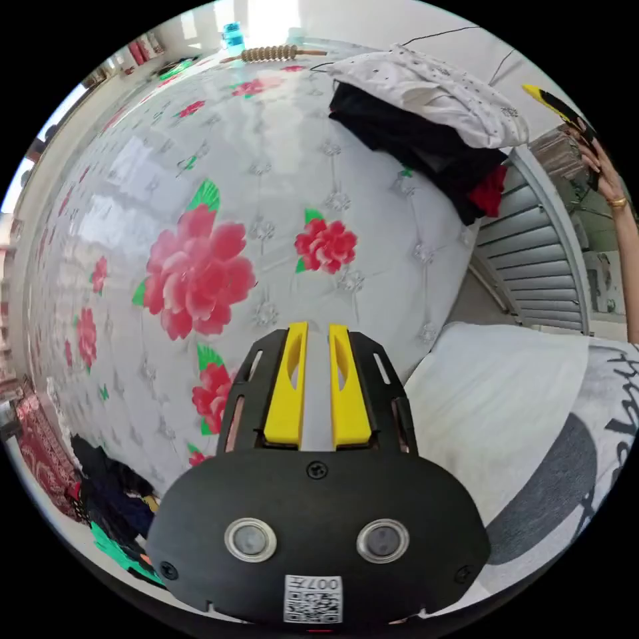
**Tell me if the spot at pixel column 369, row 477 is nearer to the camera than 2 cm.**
no

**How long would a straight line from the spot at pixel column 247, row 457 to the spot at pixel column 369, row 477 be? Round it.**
About 4 cm, straight-line.

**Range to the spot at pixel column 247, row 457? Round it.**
Maybe 5 cm.

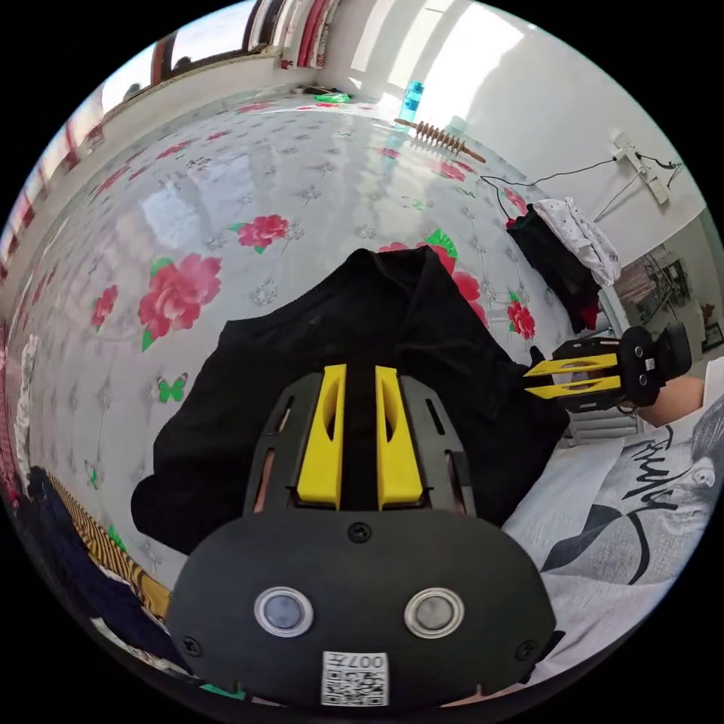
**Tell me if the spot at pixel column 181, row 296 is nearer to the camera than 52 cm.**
yes

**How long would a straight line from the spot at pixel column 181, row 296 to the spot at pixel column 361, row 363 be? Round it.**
About 28 cm, straight-line.

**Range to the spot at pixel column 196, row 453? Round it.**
Maybe 18 cm.

